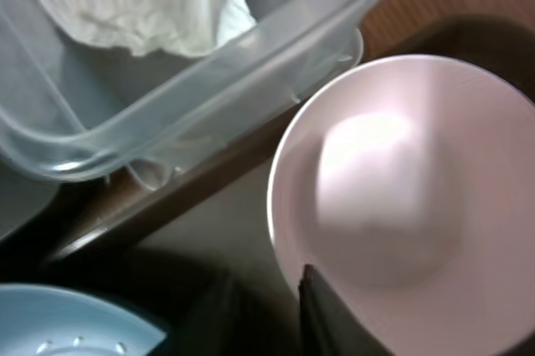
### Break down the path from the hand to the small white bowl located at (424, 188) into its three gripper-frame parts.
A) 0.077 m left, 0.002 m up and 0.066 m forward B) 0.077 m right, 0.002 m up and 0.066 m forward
B

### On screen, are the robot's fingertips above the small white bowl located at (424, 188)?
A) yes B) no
B

